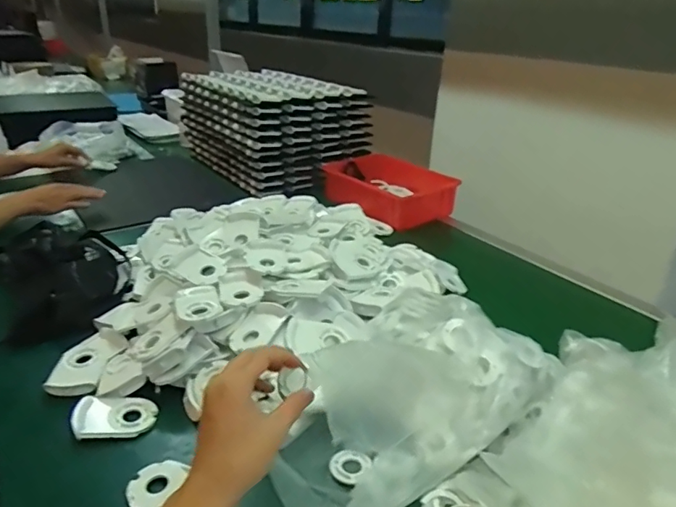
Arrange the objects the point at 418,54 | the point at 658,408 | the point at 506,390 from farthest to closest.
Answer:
the point at 418,54, the point at 506,390, the point at 658,408

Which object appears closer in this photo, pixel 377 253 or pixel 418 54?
pixel 377 253

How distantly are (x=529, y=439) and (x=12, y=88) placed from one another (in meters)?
2.344

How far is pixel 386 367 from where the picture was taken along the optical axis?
53.9cm

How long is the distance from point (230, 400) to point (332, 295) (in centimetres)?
29.8

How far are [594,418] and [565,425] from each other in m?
0.028

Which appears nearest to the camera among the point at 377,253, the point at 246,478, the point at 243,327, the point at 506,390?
the point at 246,478

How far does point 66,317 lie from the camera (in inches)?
28.42

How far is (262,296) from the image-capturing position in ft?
2.200

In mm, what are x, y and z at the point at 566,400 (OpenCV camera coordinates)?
(237, 152, 519)

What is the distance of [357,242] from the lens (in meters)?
0.873

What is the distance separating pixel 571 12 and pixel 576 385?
4.428ft

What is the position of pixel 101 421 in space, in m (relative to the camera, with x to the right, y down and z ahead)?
(-0.262, 0.186, 0.553)

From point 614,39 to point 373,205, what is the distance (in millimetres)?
957

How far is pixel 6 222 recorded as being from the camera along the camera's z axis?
0.967m

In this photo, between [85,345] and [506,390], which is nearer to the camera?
[506,390]

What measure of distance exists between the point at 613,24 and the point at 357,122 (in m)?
0.818

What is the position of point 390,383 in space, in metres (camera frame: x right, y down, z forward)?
(0.057, 0.141, 0.545)

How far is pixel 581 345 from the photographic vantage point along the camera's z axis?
25.19 inches

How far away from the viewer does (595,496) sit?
0.442 m

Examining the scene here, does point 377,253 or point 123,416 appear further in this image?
point 377,253

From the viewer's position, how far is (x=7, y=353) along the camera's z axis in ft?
2.196

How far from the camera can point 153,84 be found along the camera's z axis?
2525mm
